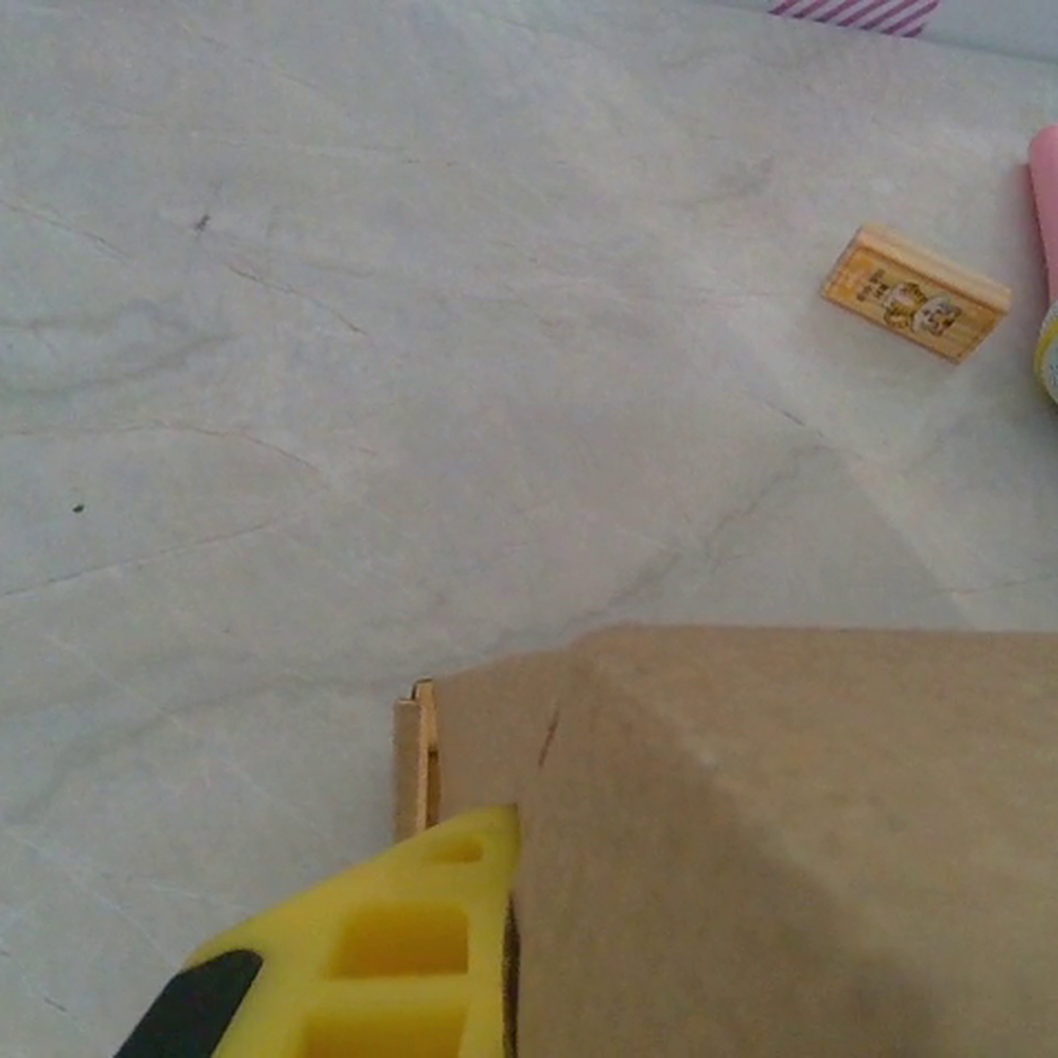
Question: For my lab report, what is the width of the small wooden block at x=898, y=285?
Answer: 3.0cm

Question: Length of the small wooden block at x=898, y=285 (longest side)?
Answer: 6.0cm

